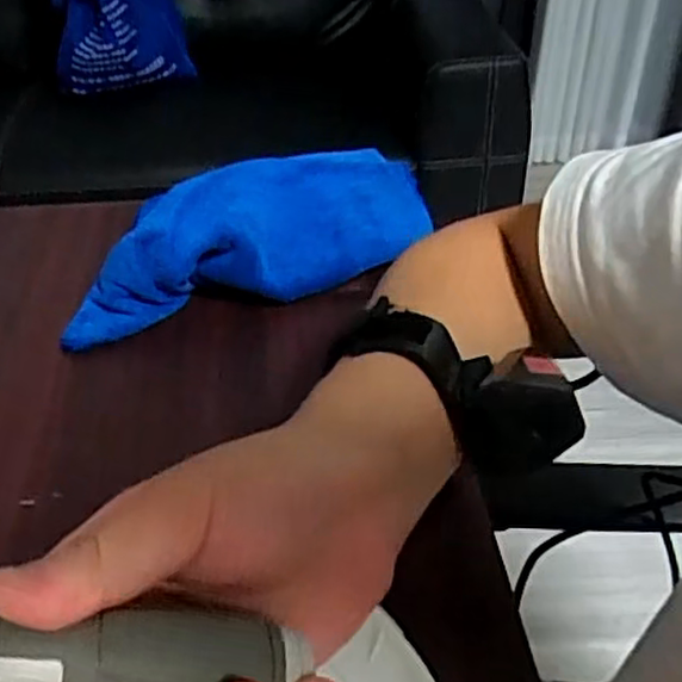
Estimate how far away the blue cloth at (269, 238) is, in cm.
53.0
